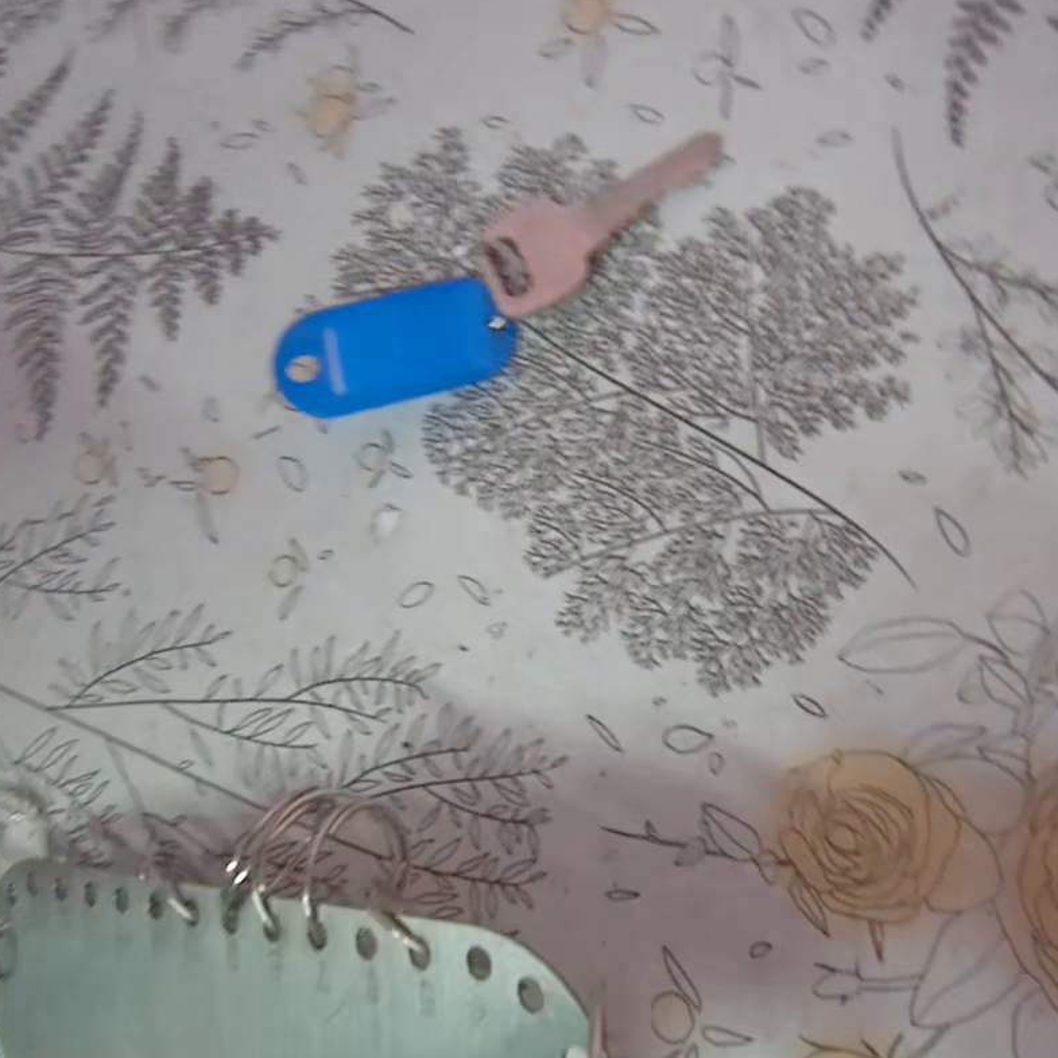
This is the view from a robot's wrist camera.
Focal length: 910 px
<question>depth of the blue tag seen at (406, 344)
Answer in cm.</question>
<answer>about 17.9cm</answer>
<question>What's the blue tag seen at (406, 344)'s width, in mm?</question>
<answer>about 20mm</answer>
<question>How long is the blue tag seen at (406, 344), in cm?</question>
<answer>about 4.7cm</answer>
